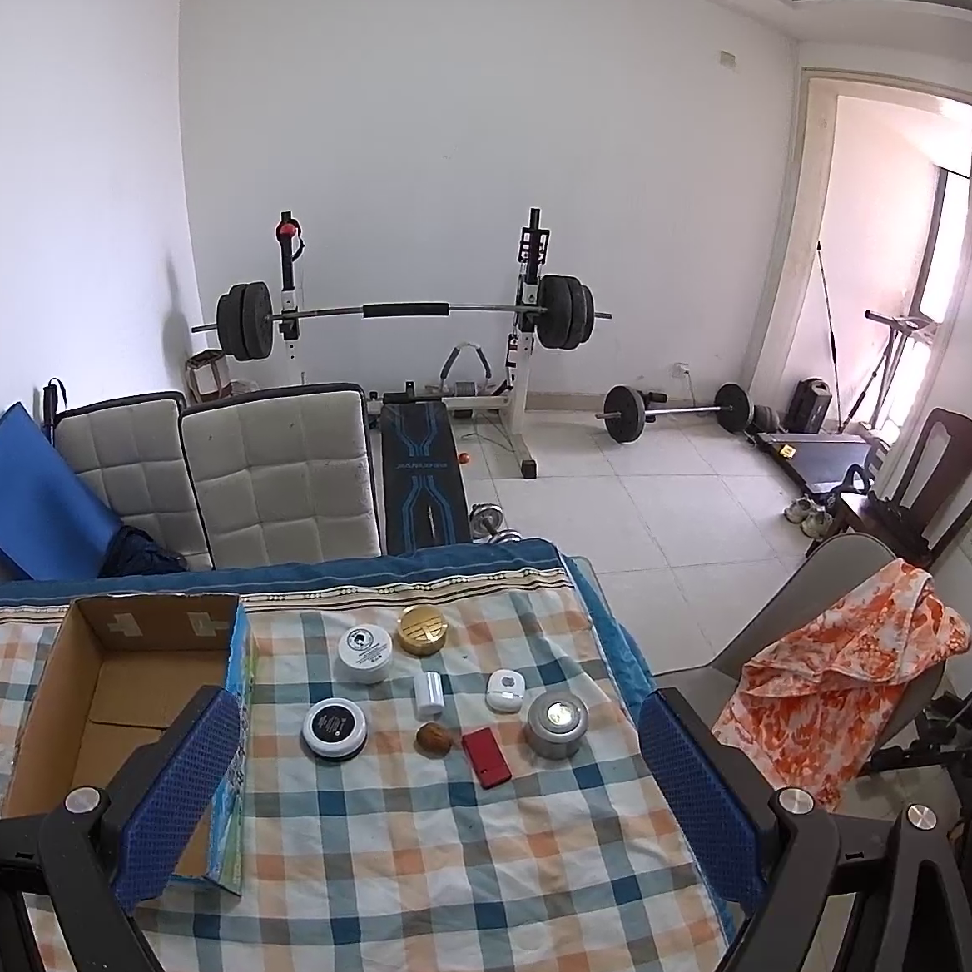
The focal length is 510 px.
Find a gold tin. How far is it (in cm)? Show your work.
Location: (424, 631)
Edges: (396, 631), (447, 631)
Size in the image = 447 − 396 = 51 px
Real size ≈ 6.8 cm
Depth = focal length × real size ÷ size in the image = 510 × 6.8 ÷ 51 = 68.0 cm
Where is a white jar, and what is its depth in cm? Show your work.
Location: (365, 652)
Edges: (364, 625), (364, 684)
Size in the image = 684 − 625 = 59 px
Real size ≈ 7.7 cm
Depth = focal length × real size ÷ size in the image = 510 × 7.7 ÷ 59 = 66.6 cm
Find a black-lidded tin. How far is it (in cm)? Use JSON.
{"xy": [334, 729], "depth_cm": 57.2}
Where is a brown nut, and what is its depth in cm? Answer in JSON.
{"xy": [432, 739], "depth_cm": 56.6}
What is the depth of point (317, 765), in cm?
55.2
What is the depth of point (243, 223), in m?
1.83
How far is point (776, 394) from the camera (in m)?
2.60
